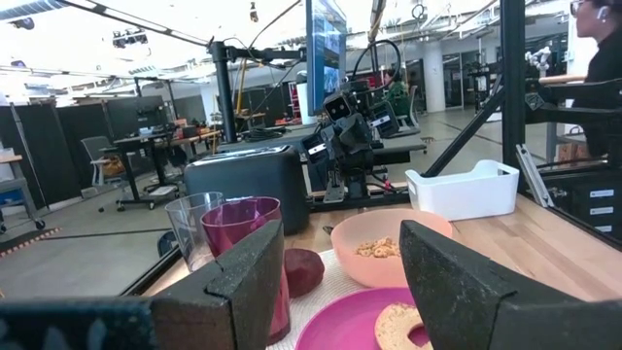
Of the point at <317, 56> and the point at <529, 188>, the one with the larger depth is the point at <317, 56>.
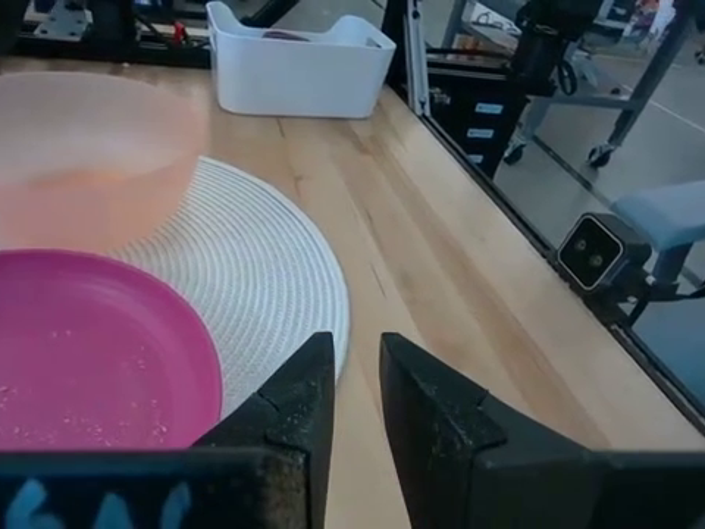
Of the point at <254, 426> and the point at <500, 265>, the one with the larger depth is the point at <500, 265>.
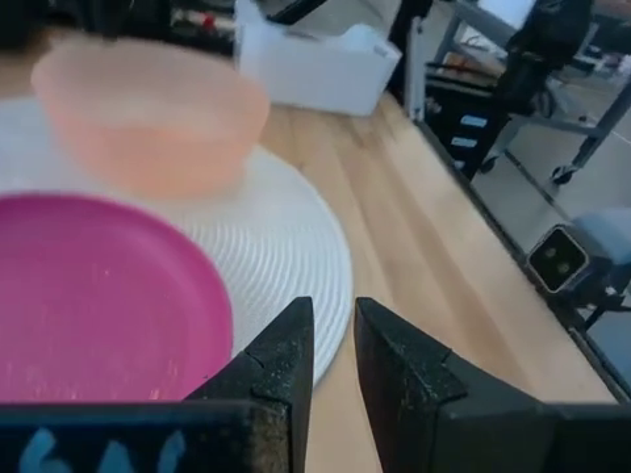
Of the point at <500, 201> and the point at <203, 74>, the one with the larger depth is the point at <500, 201>.
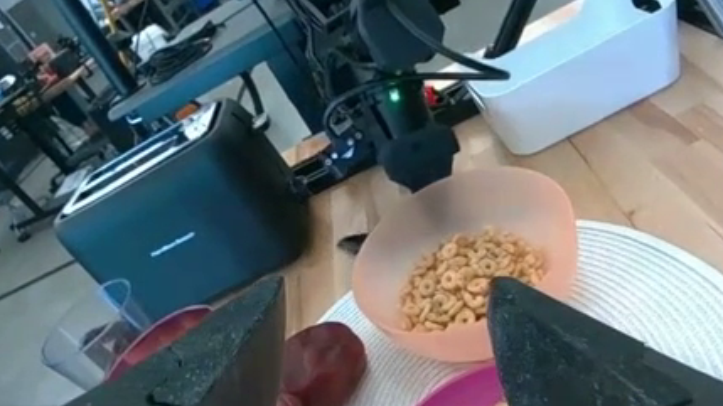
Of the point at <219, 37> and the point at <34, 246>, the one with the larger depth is the point at <34, 246>.
